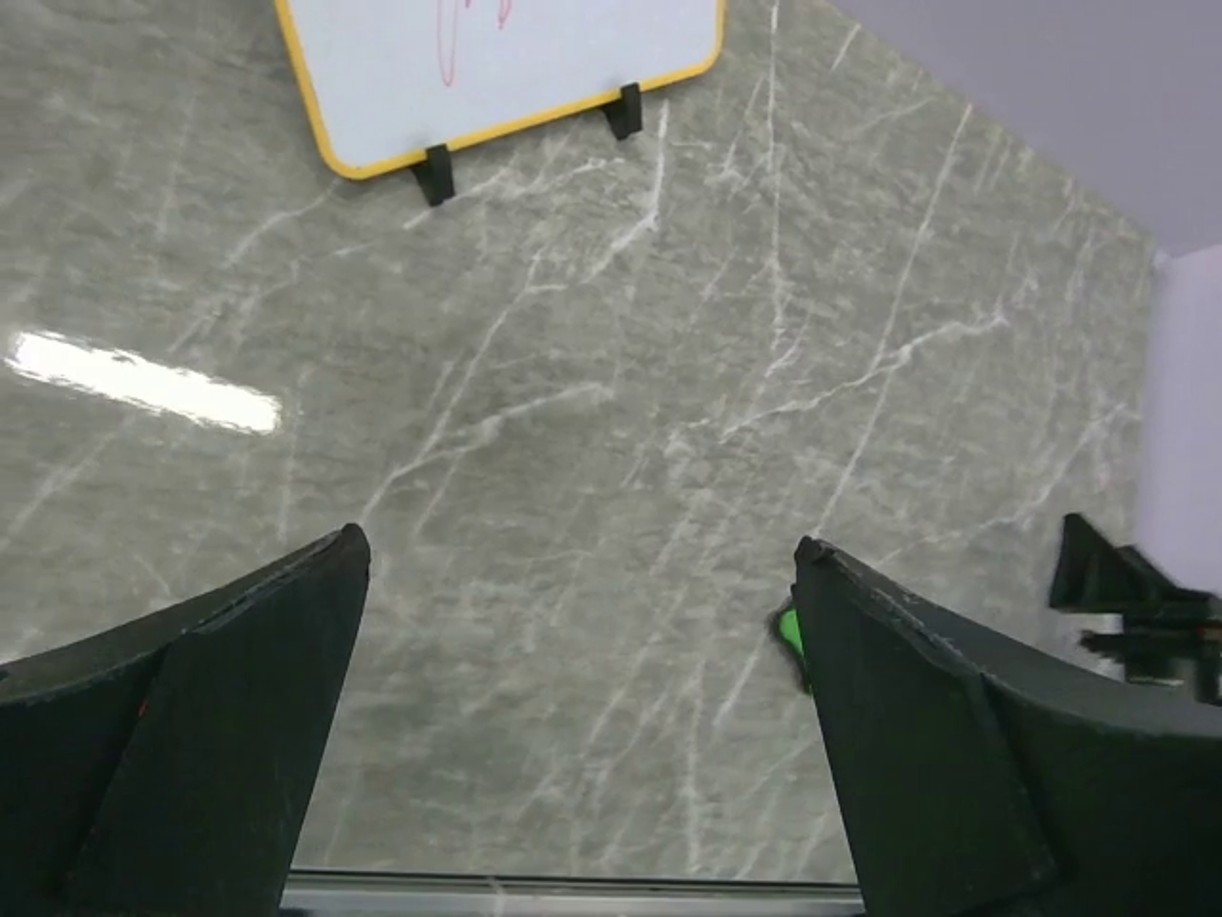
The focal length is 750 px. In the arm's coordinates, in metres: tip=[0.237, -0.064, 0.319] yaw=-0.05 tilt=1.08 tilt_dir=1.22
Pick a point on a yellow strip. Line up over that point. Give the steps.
Yellow strip: pixel (413, 157)
Spot straight below the gripper: (332, 550)
Offset right in the picture ≈ 0.027 m
Offset up in the picture ≈ 0.228 m
Picture right, in the arm's axes = (cos(yaw), sin(yaw)) = (cos(-0.05), sin(-0.05)) = (0.999, -0.050)
Picture up, in the arm's axes = (-sin(yaw), cos(yaw)) = (0.050, 0.999)
Move = offset right · picture right + offset up · picture up = 0.027 · (0.999, -0.050) + 0.228 · (0.050, 0.999) = (0.038, 0.226) m
Goal = tip + move = (0.237, -0.064) + (0.038, 0.226) = (0.275, 0.162) m
Length of the move = √(0.038² + 0.226²) = 0.229 m
Lined up before the move (within 0.02 m)? 0.229 ≥ 0.02, so no
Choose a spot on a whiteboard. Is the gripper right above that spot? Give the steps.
Whiteboard: pixel (401, 77)
Spot straight below the gripper: (332, 550)
Offset right in the picture ≈ 0.012 m
Offset up in the picture ≈ 0.258 m
Picture right, in the arm's axes = (cos(yaw), sin(yaw)) = (cos(-0.05), sin(-0.05)) = (0.999, -0.050)
Picture up, in the arm's axes = (-sin(yaw), cos(yaw)) = (0.050, 0.999)
Move = offset right · picture right + offset up · picture up = 0.012 · (0.999, -0.050) + 0.258 · (0.050, 0.999) = (0.025, 0.257) m
Goal = tip + move = (0.237, -0.064) + (0.025, 0.257) = (0.262, 0.193) m
Length of the move = √(0.025² + 0.257²) = 0.258 m
Lined up (within 0.02 m)? 0.258 ≥ 0.02, so no
